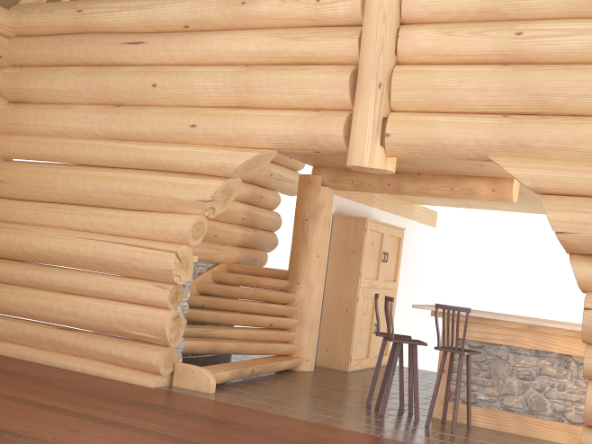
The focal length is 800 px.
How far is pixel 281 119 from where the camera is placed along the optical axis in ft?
27.7

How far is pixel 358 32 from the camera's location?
27.0ft

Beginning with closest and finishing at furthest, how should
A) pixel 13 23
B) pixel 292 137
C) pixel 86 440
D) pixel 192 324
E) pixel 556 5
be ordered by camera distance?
pixel 86 440 → pixel 556 5 → pixel 292 137 → pixel 13 23 → pixel 192 324

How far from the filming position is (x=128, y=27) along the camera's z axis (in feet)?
31.6

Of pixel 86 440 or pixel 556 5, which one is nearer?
pixel 86 440

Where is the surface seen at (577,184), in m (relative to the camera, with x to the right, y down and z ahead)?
(2.49, -0.33, 7.11)

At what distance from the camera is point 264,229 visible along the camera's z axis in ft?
43.7

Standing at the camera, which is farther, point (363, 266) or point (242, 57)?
point (363, 266)

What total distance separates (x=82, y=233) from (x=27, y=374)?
182 centimetres

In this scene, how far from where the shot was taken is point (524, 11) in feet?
24.7

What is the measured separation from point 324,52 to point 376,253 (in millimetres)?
5205

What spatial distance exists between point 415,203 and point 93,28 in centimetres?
803

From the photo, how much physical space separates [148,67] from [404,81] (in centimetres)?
319

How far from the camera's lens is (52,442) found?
5957 mm

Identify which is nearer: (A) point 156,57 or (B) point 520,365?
(B) point 520,365

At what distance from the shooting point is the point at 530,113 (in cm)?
745

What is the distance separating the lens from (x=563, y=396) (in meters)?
8.53

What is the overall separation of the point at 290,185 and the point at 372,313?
2.62 metres

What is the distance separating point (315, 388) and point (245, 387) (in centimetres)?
106

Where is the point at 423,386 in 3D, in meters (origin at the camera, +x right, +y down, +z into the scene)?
(1.87, 2.41, 11.65)

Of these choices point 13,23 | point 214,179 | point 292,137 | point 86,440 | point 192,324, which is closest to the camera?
point 86,440

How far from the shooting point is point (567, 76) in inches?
283

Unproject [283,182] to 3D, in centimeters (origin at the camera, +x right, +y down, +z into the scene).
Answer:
(-21, -66, 1354)
